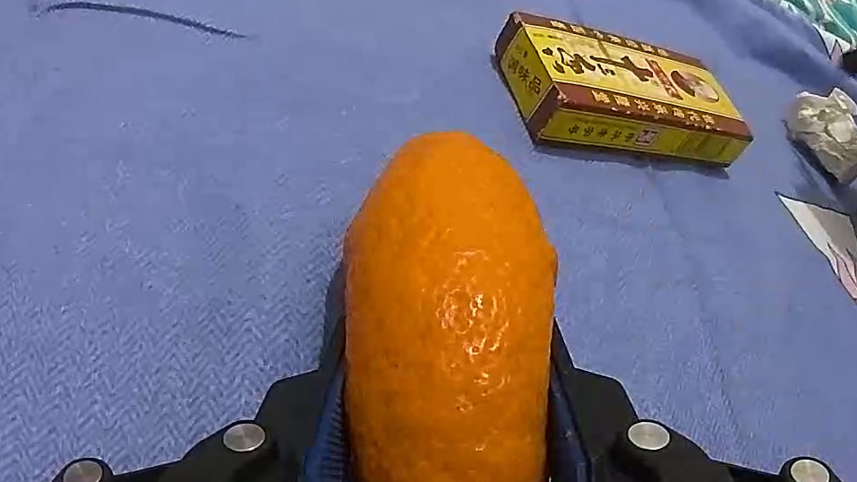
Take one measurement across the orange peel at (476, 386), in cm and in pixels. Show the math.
True size ≈ 3.5 cm
Opposite edges: (345, 385), (549, 387)
Size in the image = sqrt((549 - 345)^2 + (387 - 385)^2) = 204 px
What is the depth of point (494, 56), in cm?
23.8
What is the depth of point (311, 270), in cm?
14.2
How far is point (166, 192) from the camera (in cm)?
13.8
